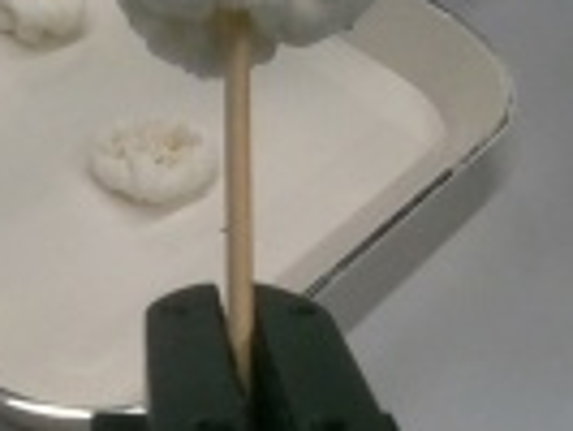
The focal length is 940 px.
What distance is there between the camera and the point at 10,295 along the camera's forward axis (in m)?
0.168

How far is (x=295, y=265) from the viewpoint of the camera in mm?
191

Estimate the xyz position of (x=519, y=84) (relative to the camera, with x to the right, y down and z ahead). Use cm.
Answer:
(5.8, -3.3, 25.8)

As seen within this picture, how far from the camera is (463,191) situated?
22.3cm

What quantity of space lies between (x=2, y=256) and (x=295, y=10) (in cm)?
9.1

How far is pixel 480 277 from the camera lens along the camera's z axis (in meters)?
0.205

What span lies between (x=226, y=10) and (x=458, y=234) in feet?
0.383

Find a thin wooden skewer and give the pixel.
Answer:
(239,204)

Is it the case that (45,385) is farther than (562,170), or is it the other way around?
(562,170)

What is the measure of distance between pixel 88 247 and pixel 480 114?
9.7cm

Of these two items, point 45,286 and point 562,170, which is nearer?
point 45,286

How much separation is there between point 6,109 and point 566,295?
0.412 ft

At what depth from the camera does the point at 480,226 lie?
0.216 meters

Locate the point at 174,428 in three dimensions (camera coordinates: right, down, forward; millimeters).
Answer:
(-9, 18, 76)

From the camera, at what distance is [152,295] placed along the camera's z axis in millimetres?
176

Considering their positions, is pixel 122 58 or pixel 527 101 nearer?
pixel 122 58

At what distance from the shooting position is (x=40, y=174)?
190mm

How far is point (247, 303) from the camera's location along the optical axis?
0.097 meters
